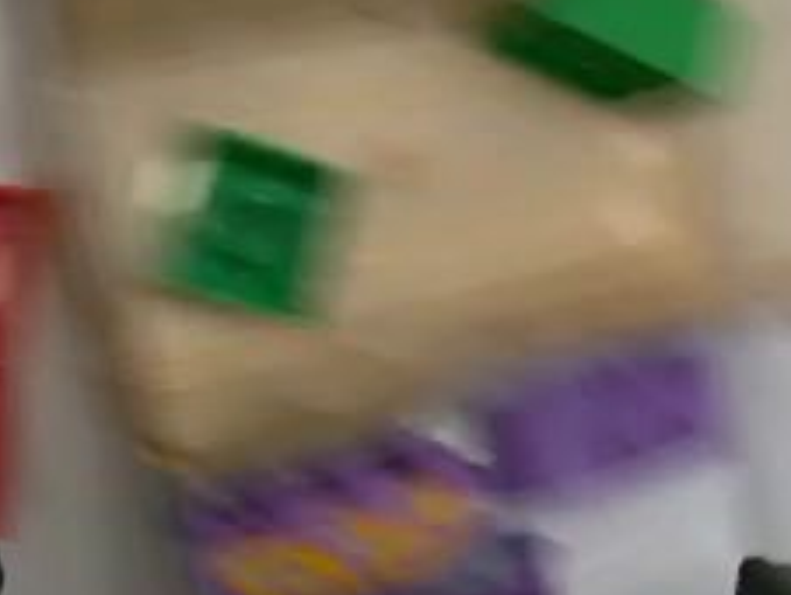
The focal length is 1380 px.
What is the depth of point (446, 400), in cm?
30.1
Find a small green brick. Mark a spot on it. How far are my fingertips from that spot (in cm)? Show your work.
Where the fingertips would meet: at (356, 580), depth ≈ 14.9 cm
Small green brick: at (246, 246), depth ≈ 27.2 cm
Forward = object depth - fingertip depth = 27.2 - 14.9 = 12.3 cm
Right of the fingertips ≈ -2.7 cm
Down from the fingertips ≈ -5.2 cm
Total distance = sqrt(forward^2 + right^2 + down^2) = sqrt(12.3^2 + (-2.7)^2 + (-5.2)^2) = 13.6 cm
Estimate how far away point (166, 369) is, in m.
0.273
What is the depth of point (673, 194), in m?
0.342
